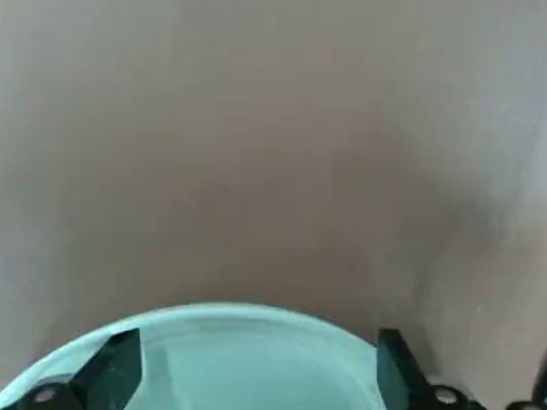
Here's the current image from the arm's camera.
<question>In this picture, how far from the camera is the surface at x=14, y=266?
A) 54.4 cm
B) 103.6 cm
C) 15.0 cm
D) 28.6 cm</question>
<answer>C)</answer>
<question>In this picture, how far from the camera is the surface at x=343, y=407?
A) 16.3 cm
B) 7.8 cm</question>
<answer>A)</answer>
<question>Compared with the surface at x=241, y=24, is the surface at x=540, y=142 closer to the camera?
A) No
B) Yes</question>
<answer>A)</answer>
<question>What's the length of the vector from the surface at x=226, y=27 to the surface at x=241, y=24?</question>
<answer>0.5 cm.</answer>
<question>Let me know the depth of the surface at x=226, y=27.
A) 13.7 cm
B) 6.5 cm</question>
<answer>A)</answer>
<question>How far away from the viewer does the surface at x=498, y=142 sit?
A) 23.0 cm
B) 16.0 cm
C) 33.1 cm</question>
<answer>B)</answer>
